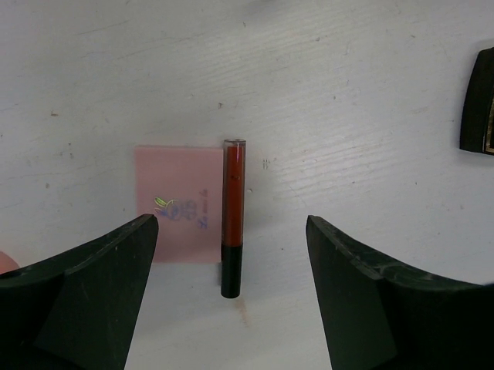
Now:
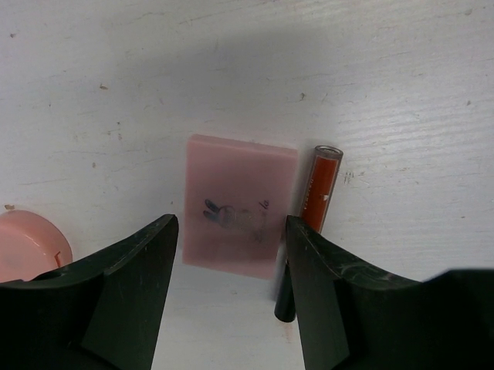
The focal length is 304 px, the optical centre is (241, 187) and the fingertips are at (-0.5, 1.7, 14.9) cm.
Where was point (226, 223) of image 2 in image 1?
[174, 216]
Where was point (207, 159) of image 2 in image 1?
[151, 163]
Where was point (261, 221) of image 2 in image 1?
[203, 209]
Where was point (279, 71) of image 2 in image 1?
[199, 88]
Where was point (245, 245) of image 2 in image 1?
[193, 233]
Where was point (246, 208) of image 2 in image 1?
[189, 199]
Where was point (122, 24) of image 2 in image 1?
[69, 62]
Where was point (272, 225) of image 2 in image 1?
[212, 211]
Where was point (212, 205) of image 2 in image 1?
[161, 202]
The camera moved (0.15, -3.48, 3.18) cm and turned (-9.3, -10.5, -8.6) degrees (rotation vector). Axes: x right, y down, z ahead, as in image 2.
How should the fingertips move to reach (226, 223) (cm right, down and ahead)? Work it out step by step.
Match in image 1: (174, 216)
Lens distortion: small
With the camera's turn undone = (174, 216) rotated by (9.3, 10.5, 8.6) degrees = (231, 161)
Disparity in y = 161 − 223 = -62 px
Pixels from centre = 161 − 187 = -26 px
Depth = (focal length × move down − pixels from centre × move ahead) / disparity = (304 × (-3.48) − (-26) × 3.18) / (-62) = (-1057.92 − (-82.68)) / (-62) = -975.24 / (-62) = 15.7 cm
Right of the camera = (x − centre x) × depth / focal length = (226 − 241) × 15.7 / 304 = -0.8 cm
Down from the camera = (y − centre y) × depth / focal length = (223 − 187) × 15.7 / 304 = 1.9 cm
Offset = (right, down, depth) − fingertips = (-0.8, 1.9, 15.7) − (-0.5, 1.7, 14.9) = (-0.3, 0.2, 0.8) cm
Between the fingers? yes
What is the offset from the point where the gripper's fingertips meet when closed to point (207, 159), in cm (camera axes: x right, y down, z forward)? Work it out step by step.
Match in image 1: (151, 163)
Lens distortion: small
With the camera's turn undone = (151, 163) rotated by (9.3, 10.5, 8.6) degrees = (215, 105)
Disparity in y = 105 − 159 = -54 px
Pixels from centre = 105 − 187 = -82 px
Depth = (focal length × move down − pixels from centre × move ahead) / disparity = (304 × (-3.48) − (-82) × 3.18) / (-54) = (-1057.92 − (-260.76)) / (-54) = -797.16 / (-54) = 14.8 cm
Right of the camera = (x − centre x) × depth / focal length = (207 − 241) × 14.8 / 304 = -1.7 cm
Down from the camera = (y − centre y) × depth / focal length = (159 − 187) × 14.8 / 304 = -1.4 cm
Offset = (right, down, depth) − fingertips = (-1.7, -1.4, 14.8) − (-0.5, 1.7, 14.9) = (-1.2, -3.1, -0.1) cm
Between the fingers? no
